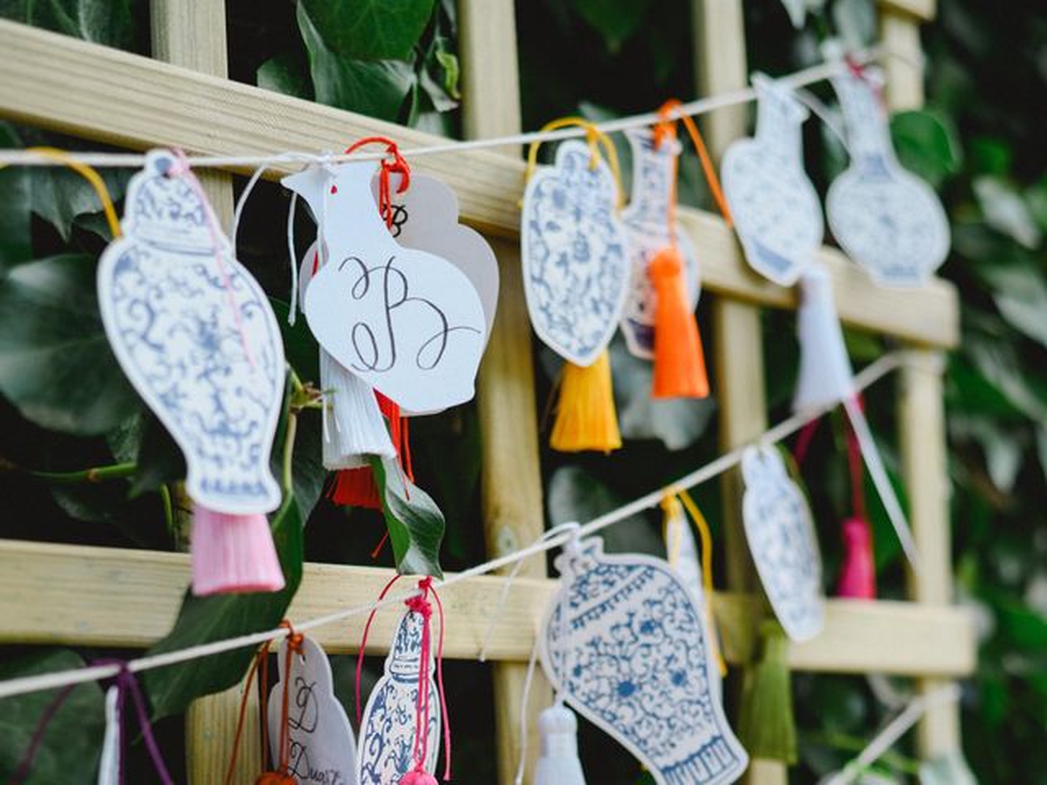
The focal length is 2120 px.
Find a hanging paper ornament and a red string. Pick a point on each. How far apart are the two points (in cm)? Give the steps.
Hanging paper ornament: at (200, 367), depth ≈ 56.5 cm
Red string: at (363, 646), depth ≈ 65.9 cm
Offset in the image plane ≈ 9.3 cm
Depth offset = 65.9 − 56.5 = 9.4 cm
Total distance = √(offset in the image plane² + depth offset²) = √(9.3² + 9.4²) = 13.2 cm
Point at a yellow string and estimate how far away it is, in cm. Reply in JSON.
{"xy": [705, 566], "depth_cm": 78.6}
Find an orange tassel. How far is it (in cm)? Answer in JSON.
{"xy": [674, 332], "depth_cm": 74.3}
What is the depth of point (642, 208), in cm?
76.4
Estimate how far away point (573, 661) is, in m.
0.708
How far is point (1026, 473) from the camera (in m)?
1.112
